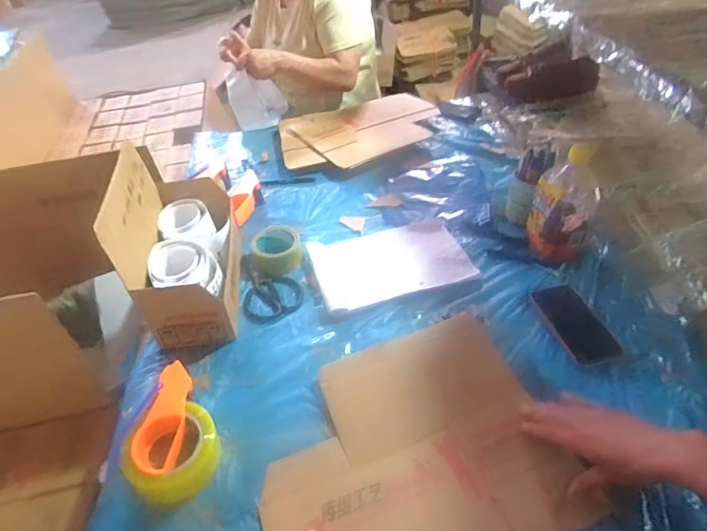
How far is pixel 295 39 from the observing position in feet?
4.722

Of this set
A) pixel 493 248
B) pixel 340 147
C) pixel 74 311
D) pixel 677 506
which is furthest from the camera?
pixel 340 147

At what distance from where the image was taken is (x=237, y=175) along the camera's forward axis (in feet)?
3.932

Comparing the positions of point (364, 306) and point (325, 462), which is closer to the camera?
point (325, 462)

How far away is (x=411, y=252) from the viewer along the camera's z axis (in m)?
0.892

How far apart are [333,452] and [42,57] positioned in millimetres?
2322

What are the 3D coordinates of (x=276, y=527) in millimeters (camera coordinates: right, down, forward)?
(-92, 313, 551)

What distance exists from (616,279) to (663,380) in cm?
19.3

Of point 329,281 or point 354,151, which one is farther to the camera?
point 354,151

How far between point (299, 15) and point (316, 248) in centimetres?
89.0

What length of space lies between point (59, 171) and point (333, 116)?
740 mm

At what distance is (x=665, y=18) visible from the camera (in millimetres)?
1008

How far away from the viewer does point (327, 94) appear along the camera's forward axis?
1.534 metres

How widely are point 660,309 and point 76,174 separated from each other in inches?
45.22

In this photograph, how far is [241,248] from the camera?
36.82 inches

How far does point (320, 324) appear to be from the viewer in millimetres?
772

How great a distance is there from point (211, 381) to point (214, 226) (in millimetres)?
321

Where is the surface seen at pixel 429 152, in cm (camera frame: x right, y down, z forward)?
(20.3, -30.1, 122.6)

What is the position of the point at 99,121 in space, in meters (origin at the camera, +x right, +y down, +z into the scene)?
(-0.991, -0.559, 1.798)

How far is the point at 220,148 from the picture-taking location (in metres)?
1.363

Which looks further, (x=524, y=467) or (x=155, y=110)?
(x=155, y=110)

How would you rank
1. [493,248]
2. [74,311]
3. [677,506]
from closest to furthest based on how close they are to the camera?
[677,506] → [493,248] → [74,311]

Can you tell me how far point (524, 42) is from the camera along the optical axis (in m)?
2.374
